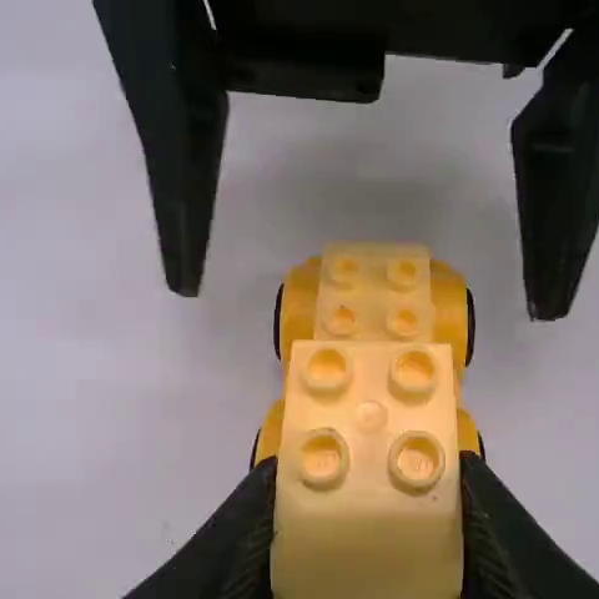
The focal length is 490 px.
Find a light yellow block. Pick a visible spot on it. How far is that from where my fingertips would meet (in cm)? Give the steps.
Where the fingertips would meet: pixel (368, 481), depth ≈ 9.5 cm
Light yellow block: pixel (368, 498), depth ≈ 8.1 cm
Forward = object depth - fingertip depth = 8.1 - 9.5 = -1.4 cm
Right of the fingertips ≈ 0.0 cm
Down from the fingertips ≈ -0.2 cm
Total distance = √(forward² + right² + down²) = √((-1.4)² + 0.0² + (-0.2)²) = 1.4 cm
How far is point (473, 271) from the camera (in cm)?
19.1
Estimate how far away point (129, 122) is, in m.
0.240
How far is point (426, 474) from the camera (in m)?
0.083
